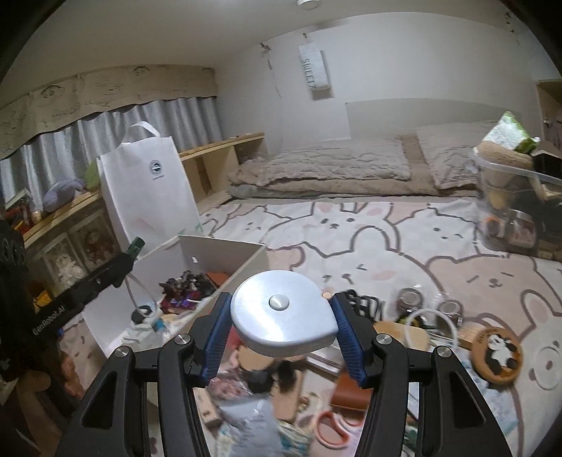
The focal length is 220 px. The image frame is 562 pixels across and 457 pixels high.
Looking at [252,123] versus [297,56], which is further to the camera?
[252,123]

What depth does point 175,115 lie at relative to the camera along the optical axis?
1.010 meters

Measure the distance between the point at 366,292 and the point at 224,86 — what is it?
1.571m

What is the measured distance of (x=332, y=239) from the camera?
55.7 cm

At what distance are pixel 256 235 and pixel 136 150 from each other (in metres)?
0.437

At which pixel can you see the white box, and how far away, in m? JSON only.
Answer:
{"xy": [225, 250], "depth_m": 0.432}

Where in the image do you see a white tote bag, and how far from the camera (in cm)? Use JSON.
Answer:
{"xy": [151, 190], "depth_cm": 49.2}

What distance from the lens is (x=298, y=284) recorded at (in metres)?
0.119

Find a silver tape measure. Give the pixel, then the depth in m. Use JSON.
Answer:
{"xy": [281, 313], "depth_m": 0.103}

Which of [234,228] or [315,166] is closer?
[234,228]

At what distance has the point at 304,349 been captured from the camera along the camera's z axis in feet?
0.309

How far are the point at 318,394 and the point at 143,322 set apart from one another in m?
0.306

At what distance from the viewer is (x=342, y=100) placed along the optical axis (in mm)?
999

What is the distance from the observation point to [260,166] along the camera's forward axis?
1025 mm

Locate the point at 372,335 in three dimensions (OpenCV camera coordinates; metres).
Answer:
(0.037, 0.039, 0.079)

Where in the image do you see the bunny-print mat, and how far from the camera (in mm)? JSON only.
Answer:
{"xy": [386, 239], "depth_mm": 487}

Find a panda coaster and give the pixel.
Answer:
(499, 352)

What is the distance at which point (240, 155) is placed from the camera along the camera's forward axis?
1.404m

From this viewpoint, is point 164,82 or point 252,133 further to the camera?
point 252,133

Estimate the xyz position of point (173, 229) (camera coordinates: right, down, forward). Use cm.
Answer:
(-31.6, -3.5, 56.8)

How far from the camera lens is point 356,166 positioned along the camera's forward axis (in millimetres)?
810

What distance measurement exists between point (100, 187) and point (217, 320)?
2.340 feet
